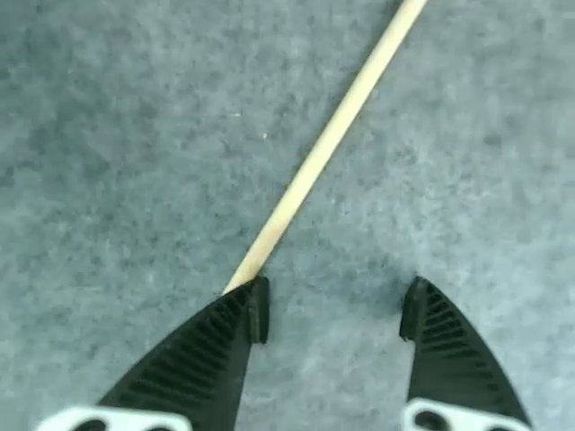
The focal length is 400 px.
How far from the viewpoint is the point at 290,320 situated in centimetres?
12.0

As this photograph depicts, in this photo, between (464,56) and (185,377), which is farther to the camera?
(464,56)

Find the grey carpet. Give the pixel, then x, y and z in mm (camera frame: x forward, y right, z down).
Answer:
(109, 107), at (118, -54, -32)

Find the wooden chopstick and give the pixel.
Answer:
[329, 148]

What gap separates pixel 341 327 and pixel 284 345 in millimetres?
18

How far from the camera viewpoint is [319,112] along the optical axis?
11.9 centimetres

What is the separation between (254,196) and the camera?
0.12 meters

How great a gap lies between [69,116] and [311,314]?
0.300 feet

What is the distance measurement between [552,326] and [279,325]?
0.08m

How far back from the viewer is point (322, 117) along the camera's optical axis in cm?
12.0

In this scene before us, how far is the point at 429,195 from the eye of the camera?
0.12 metres

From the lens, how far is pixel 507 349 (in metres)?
0.12

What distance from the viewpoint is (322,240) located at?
0.393ft

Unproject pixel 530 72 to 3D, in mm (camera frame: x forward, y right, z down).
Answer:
(120, 69, -43)

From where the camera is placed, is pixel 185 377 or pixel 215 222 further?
pixel 215 222

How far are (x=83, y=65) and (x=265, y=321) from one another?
0.09m

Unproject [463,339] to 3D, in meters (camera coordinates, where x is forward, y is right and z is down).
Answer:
(0.093, 0.038, 0.028)

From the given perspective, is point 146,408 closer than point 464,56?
Yes

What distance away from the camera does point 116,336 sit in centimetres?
11.9
